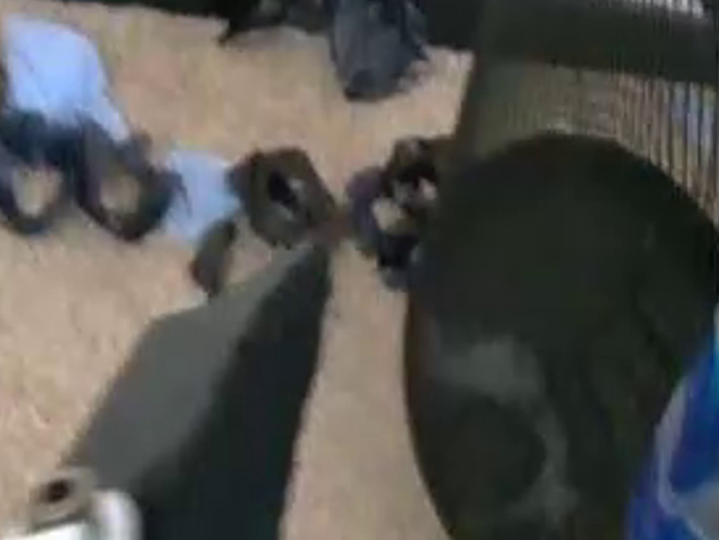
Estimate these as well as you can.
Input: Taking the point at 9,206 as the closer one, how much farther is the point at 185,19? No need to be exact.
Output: 11 centimeters.
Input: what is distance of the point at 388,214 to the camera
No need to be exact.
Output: 51 centimeters.
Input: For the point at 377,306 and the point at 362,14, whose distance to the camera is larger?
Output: The point at 362,14.
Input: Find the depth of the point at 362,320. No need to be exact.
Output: 47 centimeters.
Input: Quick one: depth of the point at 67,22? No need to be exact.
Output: 51 centimeters.
